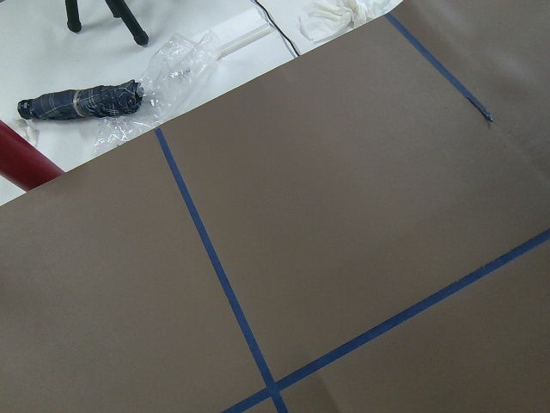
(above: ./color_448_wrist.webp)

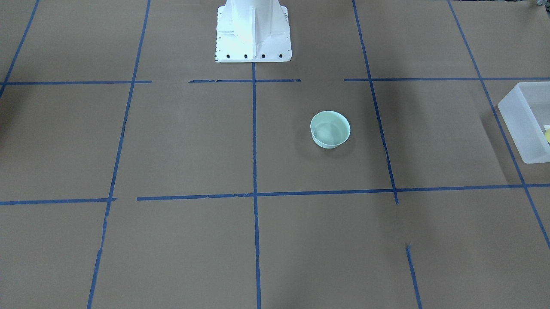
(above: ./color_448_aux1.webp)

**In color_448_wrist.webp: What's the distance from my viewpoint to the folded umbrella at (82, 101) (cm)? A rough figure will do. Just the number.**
72

